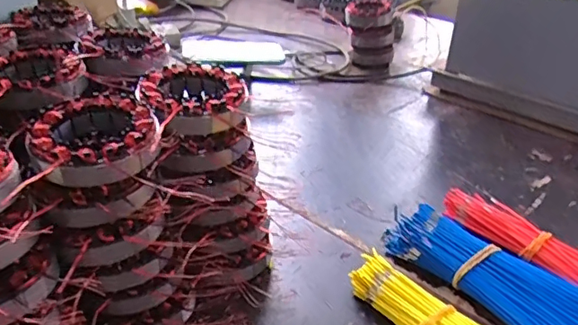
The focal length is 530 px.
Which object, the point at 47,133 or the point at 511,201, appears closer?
the point at 47,133

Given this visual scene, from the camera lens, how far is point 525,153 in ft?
2.505

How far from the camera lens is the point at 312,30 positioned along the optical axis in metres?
1.228

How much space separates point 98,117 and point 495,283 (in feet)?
1.209

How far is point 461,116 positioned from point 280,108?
0.972ft

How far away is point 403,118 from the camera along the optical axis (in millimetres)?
860

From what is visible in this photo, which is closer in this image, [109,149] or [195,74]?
[109,149]

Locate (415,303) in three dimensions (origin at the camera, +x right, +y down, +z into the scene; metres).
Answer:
(0.109, 0.122, 0.462)

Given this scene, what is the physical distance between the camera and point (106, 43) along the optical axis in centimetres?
55.0

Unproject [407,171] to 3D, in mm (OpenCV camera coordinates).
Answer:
(157, 11, 708)

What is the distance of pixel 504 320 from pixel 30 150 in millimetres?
401

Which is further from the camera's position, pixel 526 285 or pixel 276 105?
pixel 276 105

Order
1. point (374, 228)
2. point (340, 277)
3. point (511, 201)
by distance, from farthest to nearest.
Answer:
point (511, 201) > point (374, 228) > point (340, 277)

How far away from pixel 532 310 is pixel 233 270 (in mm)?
263

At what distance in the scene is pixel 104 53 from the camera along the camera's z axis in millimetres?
497

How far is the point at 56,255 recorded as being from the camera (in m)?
0.375

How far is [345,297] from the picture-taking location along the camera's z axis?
0.500 meters

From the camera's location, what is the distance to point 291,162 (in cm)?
70.2

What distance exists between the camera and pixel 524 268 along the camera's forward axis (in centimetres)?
49.4

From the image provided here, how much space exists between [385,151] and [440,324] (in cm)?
34.2

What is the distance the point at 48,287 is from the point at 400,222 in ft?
1.107

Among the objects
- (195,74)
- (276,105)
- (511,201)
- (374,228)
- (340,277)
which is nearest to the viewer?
(195,74)

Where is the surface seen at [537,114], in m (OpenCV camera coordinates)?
(0.385, -0.075, 0.830)
